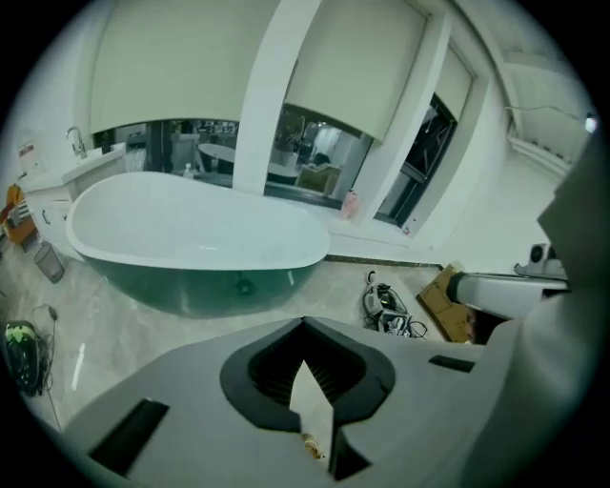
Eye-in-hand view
How far away does the tub at [192, 230] sit from the point where this was shot? I need it in centimetres.
roughly 76.8 centimeters

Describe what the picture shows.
A fisheye view over a gripper shows a room with a green and white bathtub, windows with pale blinds, a white cabinet with a tap, and a few items on the shiny floor.

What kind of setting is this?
An indoor room with large windows

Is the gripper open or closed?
The gripper looks at least partly open, with a gap visible in the middle.

